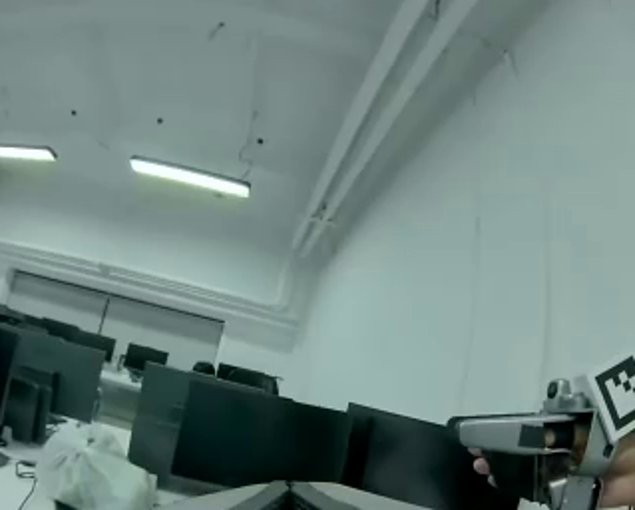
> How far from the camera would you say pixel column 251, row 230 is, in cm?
About 393.7 cm
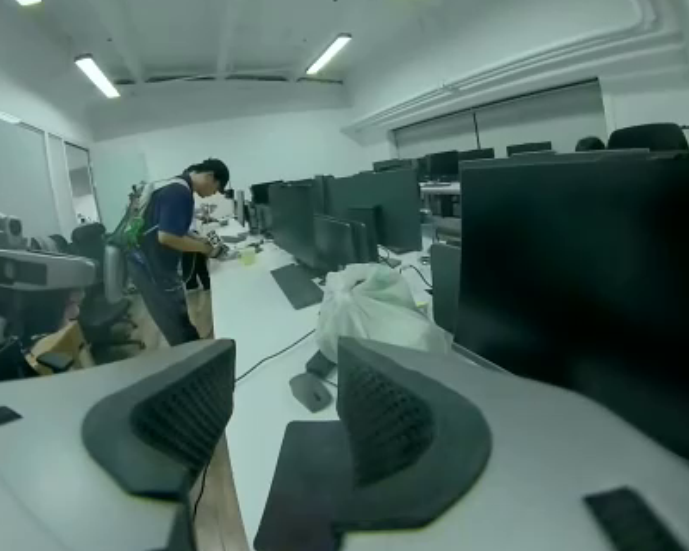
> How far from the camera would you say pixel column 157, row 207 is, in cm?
About 114.2 cm
